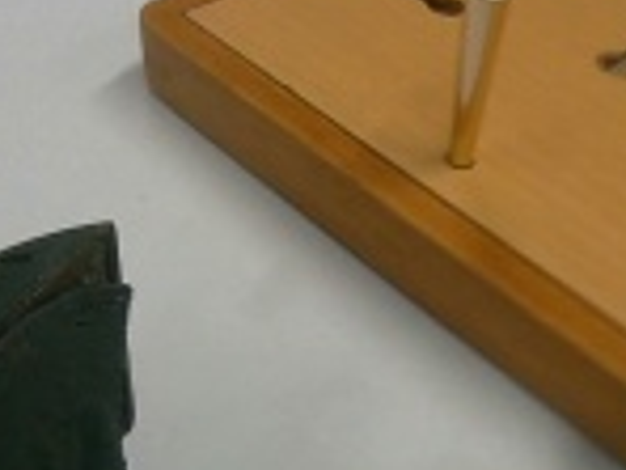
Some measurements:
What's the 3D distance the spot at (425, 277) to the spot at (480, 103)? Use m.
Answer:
I get 0.036 m.
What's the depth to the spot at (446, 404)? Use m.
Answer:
0.170 m from the camera.
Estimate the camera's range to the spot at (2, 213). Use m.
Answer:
0.203 m, roughly.
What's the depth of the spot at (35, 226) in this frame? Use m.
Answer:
0.200 m, roughly.
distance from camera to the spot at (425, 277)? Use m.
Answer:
I'd estimate 0.179 m.
